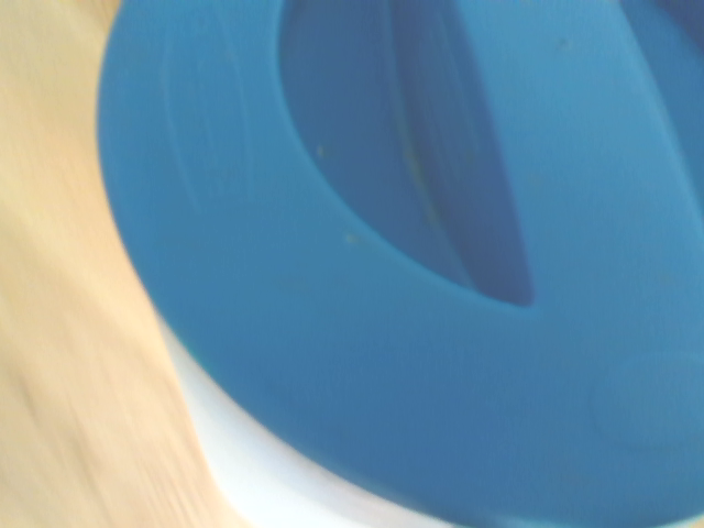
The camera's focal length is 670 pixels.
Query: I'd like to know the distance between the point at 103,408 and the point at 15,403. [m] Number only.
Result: 0.040
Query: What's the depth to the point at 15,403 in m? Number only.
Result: 0.328
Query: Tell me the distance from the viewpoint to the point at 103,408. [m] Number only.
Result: 0.338
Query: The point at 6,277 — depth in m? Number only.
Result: 0.326
